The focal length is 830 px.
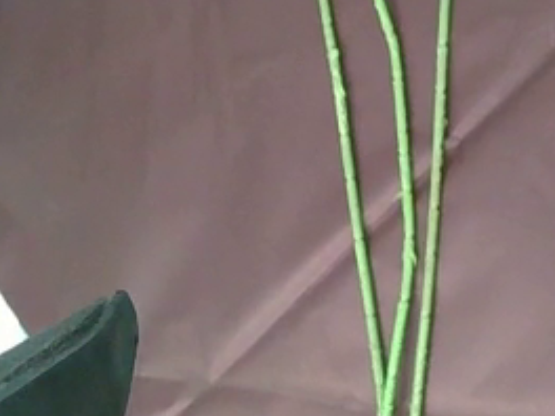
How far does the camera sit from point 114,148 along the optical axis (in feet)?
1.59

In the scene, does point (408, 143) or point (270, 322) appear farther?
point (270, 322)

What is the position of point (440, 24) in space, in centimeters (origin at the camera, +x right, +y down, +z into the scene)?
(7.6, -8.6, 38.1)

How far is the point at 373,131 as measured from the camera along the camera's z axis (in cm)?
40.5

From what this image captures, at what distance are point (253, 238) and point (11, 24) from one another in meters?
0.21

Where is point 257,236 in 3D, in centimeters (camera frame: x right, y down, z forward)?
(-1.0, 1.5, 44.2)

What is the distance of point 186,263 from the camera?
1.530ft

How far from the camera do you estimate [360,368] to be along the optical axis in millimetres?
417

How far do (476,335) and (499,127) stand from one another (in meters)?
0.10

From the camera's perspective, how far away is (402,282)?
399 mm

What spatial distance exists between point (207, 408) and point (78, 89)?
0.652 feet

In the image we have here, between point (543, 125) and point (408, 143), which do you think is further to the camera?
point (408, 143)

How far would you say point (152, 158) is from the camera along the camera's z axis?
1.549 feet

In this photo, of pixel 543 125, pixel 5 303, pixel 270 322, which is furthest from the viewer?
pixel 5 303

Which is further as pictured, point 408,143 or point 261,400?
point 261,400

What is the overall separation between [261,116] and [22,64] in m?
0.17

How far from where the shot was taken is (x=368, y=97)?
0.41 m

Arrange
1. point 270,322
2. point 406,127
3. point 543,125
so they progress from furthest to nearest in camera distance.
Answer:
point 270,322 → point 406,127 → point 543,125

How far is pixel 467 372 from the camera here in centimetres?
39.0

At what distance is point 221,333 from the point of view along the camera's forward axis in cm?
45.7

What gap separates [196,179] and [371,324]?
0.13 m

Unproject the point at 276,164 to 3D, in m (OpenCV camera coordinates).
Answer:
(0.000, -0.022, 0.433)

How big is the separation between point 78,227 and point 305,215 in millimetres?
153
